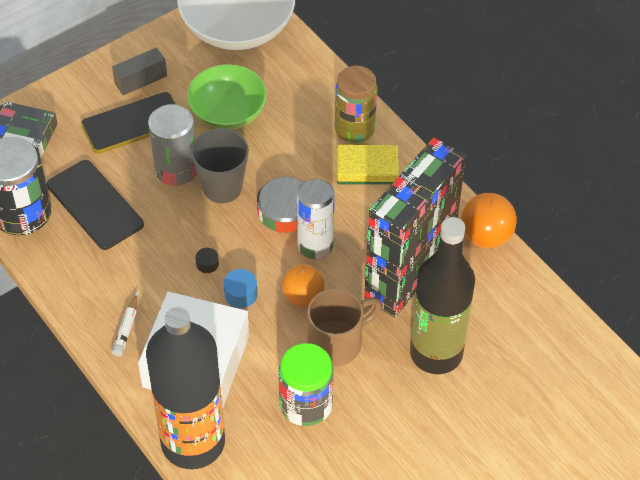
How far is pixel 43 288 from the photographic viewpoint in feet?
7.269

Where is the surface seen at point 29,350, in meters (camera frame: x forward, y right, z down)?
(2.920, -0.557, 0.212)

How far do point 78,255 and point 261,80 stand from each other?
0.407 metres

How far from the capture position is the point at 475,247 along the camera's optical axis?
2264mm

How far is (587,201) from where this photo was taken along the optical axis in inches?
123.48

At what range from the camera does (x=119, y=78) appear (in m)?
2.400

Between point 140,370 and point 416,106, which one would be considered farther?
point 416,106

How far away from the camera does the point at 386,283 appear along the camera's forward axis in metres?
2.137

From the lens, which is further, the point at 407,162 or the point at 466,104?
the point at 466,104

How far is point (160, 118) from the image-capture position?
7.364 ft

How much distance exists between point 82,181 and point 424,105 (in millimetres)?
1146

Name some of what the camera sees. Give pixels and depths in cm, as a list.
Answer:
- jar (355,104): 229.5 cm
- cap (207,260): 222.3 cm

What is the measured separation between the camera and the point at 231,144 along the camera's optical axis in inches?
90.20

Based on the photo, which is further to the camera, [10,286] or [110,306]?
[10,286]

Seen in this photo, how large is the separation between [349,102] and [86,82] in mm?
448

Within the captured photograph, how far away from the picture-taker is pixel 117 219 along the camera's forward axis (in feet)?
7.475

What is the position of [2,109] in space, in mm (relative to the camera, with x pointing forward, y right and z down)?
(2372, -494, -203)

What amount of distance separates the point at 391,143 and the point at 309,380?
0.517m
